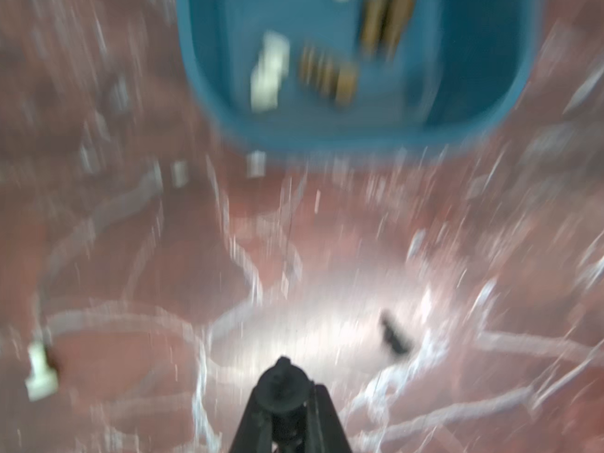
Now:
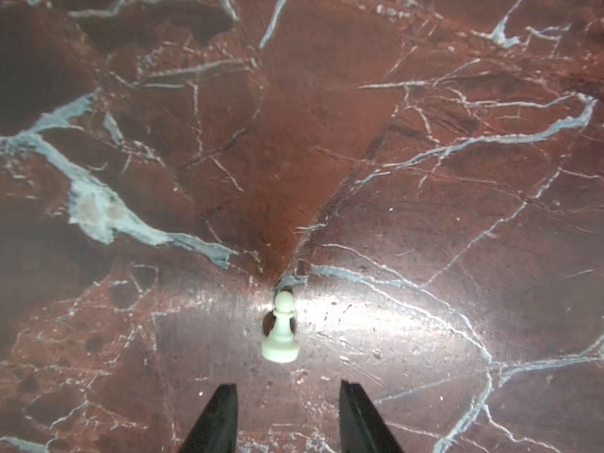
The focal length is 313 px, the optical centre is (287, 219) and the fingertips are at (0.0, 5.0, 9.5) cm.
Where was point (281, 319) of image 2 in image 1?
[35, 361]
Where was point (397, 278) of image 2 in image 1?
[103, 302]
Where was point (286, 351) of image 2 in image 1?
[48, 381]
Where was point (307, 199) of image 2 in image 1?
[26, 282]
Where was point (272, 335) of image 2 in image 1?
[31, 373]
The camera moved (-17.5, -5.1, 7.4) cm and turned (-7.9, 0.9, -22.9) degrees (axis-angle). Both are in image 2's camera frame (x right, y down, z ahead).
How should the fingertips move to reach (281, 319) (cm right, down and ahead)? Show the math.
In image 1: (35, 361)
Lens distortion: small
With the camera's turn undone = (35, 361) rotated by (7.9, -0.9, 22.9) degrees = (8, 208)
Shift in x = 8 − 281 = -273 px
Pixels from centre = 8 − 287 = -279 px
Depth = (focal length × move right − pixels from centre × move ahead) ÷ shift = (313 × (-17.5) − (-279) × 7.4) ÷ (-273) = (-5477.5 − (-2064.6)) ÷ (-273) = -3412.9 ÷ (-273) = 12.5 cm
Right of the camera ≈ -0.2 cm
Down from the camera ≈ 3.7 cm
From the fingertips = (right, down, depth) − fingertips = (-0.2, 3.7, 12.5) − (0.0, 5.0, 9.5) = (-0.2, -1.3, 3.0) cm
Between the fingers? no
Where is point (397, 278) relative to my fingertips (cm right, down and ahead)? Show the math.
In image 1: (103, 302)
Lens distortion: small
With the camera's turn undone = (103, 302) rotated by (7.9, -0.9, 22.9) degrees = (89, 181)
Shift in x = 89 − 397 = -308 px
Pixels from centre = 89 − 287 = -198 px
Depth = (focal length × move right − pixels from centre × move ahead) ÷ shift = (313 × (-17.5) − (-198) × 7.4) ÷ (-308) = (-5477.5 − (-1465.2)) ÷ (-308) = -4012.3 ÷ (-308) = 13.0 cm
Right of the camera ≈ 4.6 cm
Down from the camera ≈ 2.3 cm
From the fingertips = (right, down, depth) − fingertips = (4.6, 2.3, 13.0) − (0.0, 5.0, 9.5) = (4.6, -2.7, 3.5) cm
Between the fingers? no
